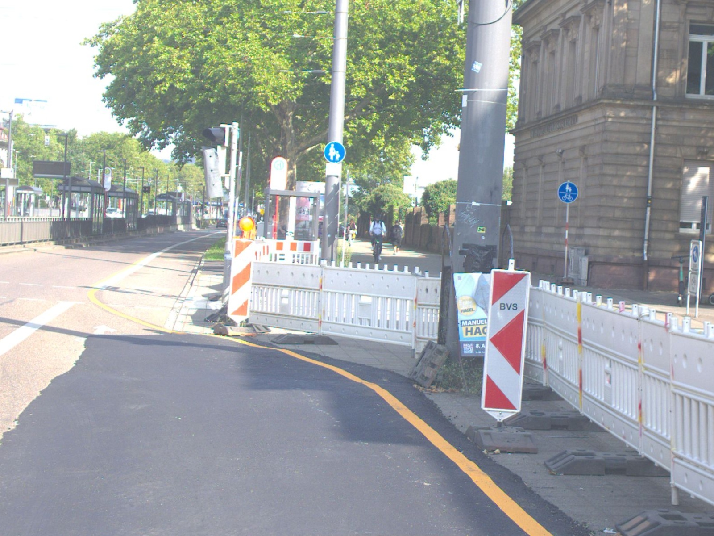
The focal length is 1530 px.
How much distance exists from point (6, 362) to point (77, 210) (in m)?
51.0

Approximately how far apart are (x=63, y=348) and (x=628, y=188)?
2824cm

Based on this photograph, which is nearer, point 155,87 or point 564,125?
point 564,125

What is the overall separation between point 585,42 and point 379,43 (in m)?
9.97

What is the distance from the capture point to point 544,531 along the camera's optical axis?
25.9ft

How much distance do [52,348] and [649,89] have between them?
94.7 feet

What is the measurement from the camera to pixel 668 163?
43486 mm

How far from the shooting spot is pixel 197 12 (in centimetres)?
5750

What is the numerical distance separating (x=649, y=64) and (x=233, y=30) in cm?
1872

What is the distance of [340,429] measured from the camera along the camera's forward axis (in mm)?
11154

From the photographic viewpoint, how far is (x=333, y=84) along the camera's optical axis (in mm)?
67612

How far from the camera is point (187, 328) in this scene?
21512mm

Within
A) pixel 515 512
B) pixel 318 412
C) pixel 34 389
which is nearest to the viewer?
pixel 515 512

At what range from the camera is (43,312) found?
22273 millimetres

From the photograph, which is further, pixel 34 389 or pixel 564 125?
pixel 564 125

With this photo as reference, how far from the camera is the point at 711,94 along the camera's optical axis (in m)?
43.5

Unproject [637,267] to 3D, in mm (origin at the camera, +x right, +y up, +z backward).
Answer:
(7973, 18, -43443)

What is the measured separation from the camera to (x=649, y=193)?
4345 centimetres

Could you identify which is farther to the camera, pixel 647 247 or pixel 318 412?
pixel 647 247

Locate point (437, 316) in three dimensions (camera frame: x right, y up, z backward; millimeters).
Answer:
(969, -574, -18433)

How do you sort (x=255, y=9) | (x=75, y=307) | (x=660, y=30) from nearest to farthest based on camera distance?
(x=75, y=307) → (x=660, y=30) → (x=255, y=9)

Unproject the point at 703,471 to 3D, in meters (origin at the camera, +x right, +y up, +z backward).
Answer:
(1.95, -1.14, -8.62)

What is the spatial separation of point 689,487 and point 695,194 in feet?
118
